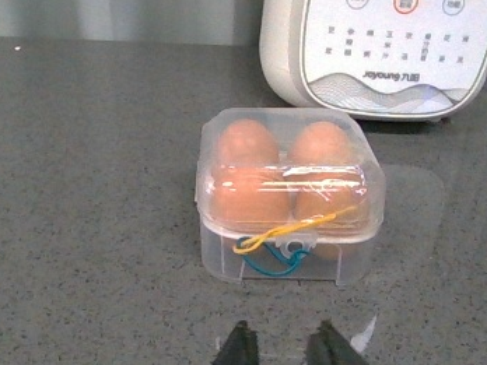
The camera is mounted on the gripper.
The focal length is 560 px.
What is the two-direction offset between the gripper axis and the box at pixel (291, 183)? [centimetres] 2.4 centimetres to the right; 5.6 centimetres down
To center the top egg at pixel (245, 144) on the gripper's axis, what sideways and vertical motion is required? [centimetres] 0.2 centimetres to the right; 5.3 centimetres down
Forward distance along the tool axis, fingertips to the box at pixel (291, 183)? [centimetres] 18.1 centimetres
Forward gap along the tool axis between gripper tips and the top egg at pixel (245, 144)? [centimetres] 22.6 centimetres
